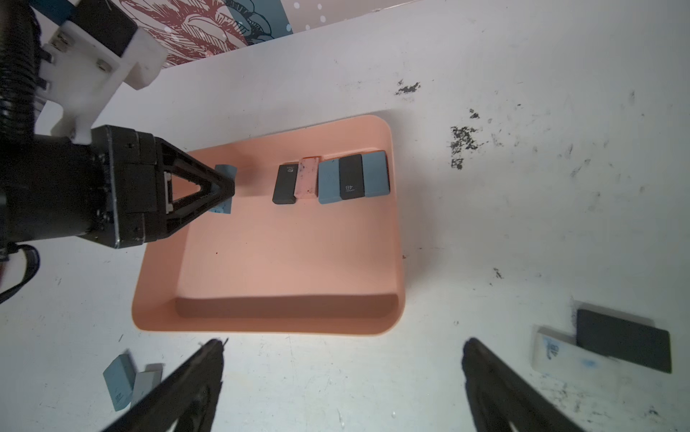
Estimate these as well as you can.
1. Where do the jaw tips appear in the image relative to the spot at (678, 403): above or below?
above
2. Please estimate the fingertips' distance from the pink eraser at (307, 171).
207 mm
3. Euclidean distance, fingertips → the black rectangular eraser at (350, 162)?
196 mm
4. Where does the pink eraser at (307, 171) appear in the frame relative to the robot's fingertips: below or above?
above
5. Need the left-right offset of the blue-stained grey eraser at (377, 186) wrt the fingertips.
right 33 mm
